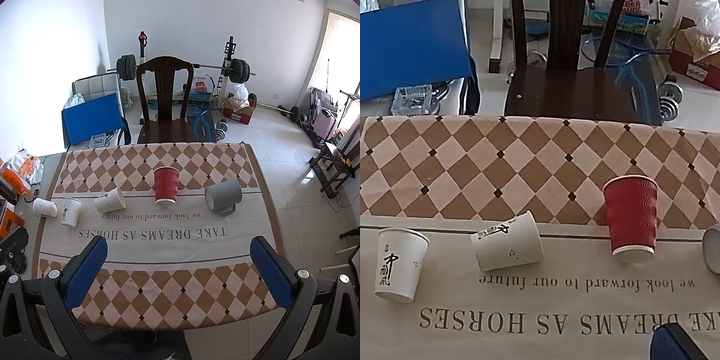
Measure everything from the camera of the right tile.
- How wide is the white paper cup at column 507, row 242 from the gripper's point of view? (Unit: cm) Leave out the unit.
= 6.1
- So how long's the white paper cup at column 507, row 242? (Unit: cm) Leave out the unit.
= 8.9
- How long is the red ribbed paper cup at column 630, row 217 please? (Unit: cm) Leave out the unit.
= 12.6
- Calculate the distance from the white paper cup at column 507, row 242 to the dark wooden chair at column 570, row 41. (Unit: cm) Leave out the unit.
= 102.0
